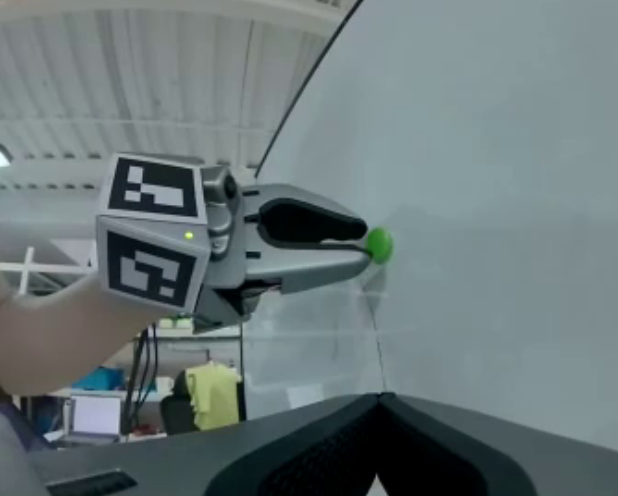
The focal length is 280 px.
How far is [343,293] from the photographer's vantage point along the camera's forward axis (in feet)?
0.995

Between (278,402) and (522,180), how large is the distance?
1.647 feet

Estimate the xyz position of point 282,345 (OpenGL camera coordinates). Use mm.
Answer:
(-49, -163, -469)

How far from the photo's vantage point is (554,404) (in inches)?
3.82

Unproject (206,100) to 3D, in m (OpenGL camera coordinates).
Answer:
(-0.785, 1.054, -1.945)

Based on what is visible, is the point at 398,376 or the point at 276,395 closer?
the point at 398,376

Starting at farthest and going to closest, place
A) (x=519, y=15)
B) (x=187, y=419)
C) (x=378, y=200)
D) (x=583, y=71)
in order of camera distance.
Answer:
(x=187, y=419) > (x=378, y=200) > (x=519, y=15) > (x=583, y=71)

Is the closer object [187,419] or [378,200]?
[378,200]

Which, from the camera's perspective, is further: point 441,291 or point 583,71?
point 441,291

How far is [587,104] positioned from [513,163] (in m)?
0.056

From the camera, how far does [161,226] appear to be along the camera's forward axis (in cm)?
15.5

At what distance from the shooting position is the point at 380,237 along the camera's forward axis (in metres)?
0.229

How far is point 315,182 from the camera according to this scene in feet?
1.344

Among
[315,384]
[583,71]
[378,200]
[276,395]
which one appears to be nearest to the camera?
[583,71]

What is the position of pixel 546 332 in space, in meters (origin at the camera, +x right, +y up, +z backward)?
(0.122, -0.046, -0.108)

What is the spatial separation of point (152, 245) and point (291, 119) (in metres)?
0.517

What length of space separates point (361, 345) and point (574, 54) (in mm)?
288

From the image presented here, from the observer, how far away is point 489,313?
0.143 m

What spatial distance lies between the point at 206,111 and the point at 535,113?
232.9 centimetres

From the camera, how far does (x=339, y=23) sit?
50.22 inches

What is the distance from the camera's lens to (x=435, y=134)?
20.1cm

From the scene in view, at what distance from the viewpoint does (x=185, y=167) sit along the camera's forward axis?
19.2 centimetres

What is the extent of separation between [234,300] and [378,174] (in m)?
0.177
